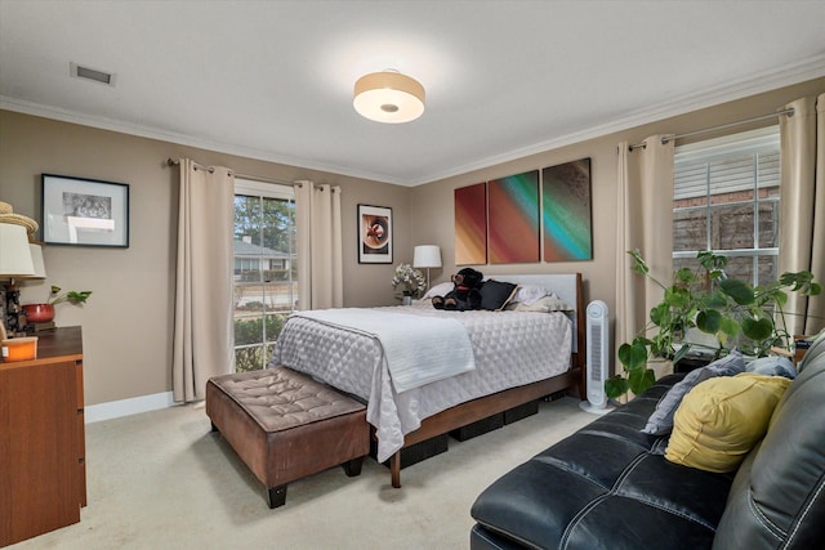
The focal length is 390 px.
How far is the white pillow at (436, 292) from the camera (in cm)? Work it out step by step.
Endpoints: (422, 297), (453, 287)
True size ~ 38.6 cm
Size in pixels = sqrt((453 - 422)**2 + (297 - 287)**2) = 33 px
Distance = focal length * true size / size in pixels = 390 * 38.6 / 33 = 456.2 cm
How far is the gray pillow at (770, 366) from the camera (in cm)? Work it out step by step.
Endpoints: (745, 364), (796, 373)
True size ~ 19.3 cm
Size in pixels = sqrt((796 - 745)**2 + (373 - 364)**2) = 52 px
Distance = focal length * true size / size in pixels = 390 * 19.3 / 52 = 144.8 cm
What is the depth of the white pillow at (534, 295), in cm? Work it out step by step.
Endpoints: (517, 289), (551, 295)
True size ~ 32.4 cm
Size in pixels = sqrt((551 - 517)**2 + (295 - 289)**2) = 35 px
Distance = focal length * true size / size in pixels = 390 * 32.4 / 35 = 361.0 cm
